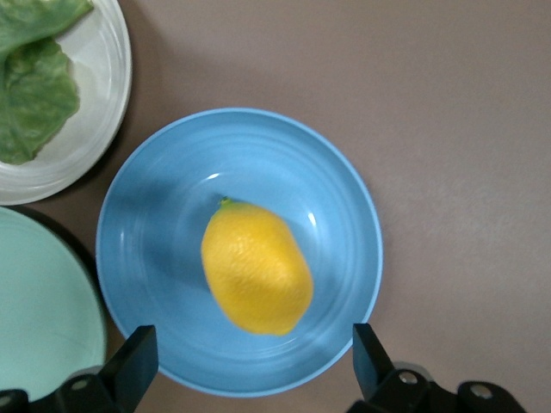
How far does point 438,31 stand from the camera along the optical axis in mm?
227

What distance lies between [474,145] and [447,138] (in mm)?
19

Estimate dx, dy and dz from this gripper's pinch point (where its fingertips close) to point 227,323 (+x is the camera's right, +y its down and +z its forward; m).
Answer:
(-0.025, 0.023, 0.075)

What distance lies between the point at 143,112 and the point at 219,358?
0.620ft

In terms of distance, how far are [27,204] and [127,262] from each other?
0.345 feet

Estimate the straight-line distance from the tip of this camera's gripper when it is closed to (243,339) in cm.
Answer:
8.3

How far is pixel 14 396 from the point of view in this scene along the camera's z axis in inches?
3.82

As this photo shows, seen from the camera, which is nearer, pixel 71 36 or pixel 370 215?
pixel 370 215

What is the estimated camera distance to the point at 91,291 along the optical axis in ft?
0.789

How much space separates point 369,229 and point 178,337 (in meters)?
0.155

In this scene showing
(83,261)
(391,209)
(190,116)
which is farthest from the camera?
(83,261)

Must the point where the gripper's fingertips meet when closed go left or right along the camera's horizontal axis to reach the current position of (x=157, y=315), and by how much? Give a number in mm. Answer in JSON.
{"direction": "left", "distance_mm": 76}

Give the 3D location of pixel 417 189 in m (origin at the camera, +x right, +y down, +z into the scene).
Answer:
(0.098, -0.013, 0.234)

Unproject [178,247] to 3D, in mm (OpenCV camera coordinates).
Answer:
(-72, 29, 241)

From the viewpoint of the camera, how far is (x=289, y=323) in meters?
0.193

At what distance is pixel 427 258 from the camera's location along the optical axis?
23.5cm

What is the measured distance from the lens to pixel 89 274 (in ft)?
0.802

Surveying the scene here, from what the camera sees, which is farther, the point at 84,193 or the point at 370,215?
the point at 84,193

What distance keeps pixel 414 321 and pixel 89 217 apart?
0.256 metres

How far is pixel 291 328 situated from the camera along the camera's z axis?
196 mm

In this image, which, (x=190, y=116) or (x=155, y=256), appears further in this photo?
(x=155, y=256)

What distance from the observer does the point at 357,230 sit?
225 millimetres

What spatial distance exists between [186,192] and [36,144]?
123mm

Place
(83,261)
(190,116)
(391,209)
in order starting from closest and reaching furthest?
(190,116), (391,209), (83,261)

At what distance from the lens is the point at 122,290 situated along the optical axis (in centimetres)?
23.3

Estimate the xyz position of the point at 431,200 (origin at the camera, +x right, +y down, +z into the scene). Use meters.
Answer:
(0.108, -0.005, 0.233)

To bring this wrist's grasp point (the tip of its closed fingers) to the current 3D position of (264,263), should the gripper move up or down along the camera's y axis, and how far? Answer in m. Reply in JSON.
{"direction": "up", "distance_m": 0.029}
